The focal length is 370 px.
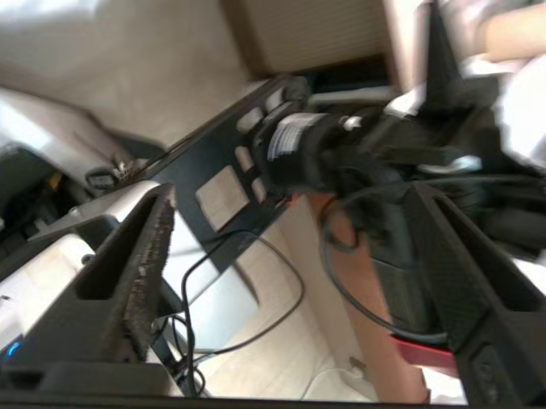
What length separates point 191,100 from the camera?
0.99m

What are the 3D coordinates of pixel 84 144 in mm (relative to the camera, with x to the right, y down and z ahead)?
(-285, -91, 550)

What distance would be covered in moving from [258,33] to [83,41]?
410mm

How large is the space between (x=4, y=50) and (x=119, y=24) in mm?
236

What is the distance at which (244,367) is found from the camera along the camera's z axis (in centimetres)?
144.7

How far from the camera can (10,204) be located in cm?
52.3

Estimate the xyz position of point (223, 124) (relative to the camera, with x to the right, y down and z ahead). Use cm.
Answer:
(-6.5, -10.3, 48.0)

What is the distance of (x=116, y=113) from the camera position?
860 mm

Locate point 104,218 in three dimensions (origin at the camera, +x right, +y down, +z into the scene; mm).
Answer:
(-168, 15, 364)

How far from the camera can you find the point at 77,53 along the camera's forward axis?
762mm

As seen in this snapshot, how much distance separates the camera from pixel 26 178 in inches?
20.79

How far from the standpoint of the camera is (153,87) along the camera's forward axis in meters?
0.90

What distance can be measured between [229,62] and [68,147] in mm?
630

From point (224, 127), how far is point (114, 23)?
53.2 centimetres

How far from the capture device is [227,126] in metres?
0.48

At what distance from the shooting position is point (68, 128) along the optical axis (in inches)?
21.14

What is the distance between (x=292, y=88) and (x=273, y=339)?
4.054 feet

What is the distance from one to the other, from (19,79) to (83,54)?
0.453ft
